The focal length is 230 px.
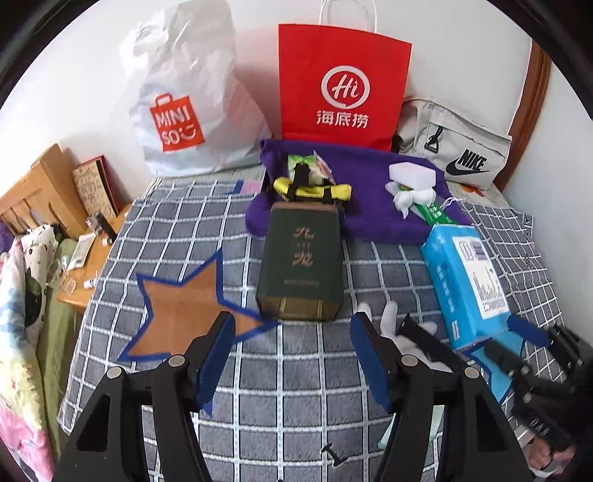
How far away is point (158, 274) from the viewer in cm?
26.5

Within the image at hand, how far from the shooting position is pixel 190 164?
358mm

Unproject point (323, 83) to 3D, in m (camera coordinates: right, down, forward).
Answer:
(0.052, -0.293, 0.300)

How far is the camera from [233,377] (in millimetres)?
201

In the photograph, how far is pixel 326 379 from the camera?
20.3cm

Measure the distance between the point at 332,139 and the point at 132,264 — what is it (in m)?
0.407

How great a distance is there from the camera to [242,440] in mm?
165

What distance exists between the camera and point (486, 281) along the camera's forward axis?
204mm

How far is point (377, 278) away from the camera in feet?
0.894

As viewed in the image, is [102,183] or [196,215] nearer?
[196,215]

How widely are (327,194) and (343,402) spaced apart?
244 millimetres

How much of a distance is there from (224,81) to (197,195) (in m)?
0.193

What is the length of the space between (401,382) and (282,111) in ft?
1.400

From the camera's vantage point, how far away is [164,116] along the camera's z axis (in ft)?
0.854

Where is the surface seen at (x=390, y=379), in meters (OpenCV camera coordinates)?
(0.034, 0.042, 0.066)

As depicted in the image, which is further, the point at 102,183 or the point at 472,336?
the point at 102,183

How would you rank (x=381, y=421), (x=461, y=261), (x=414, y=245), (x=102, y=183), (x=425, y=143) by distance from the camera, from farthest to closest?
1. (x=102, y=183)
2. (x=425, y=143)
3. (x=414, y=245)
4. (x=461, y=261)
5. (x=381, y=421)

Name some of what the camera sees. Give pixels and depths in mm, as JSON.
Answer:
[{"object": "Nike pouch", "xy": [456, 156], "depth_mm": 360}, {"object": "grey checked bedspread", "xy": [297, 389], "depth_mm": 197}, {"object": "wooden bedside table", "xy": [98, 262], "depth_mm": 471}, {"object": "red Haidilao paper bag", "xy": [343, 85], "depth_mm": 300}, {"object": "Miniso shopping bag", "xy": [189, 104], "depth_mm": 247}]
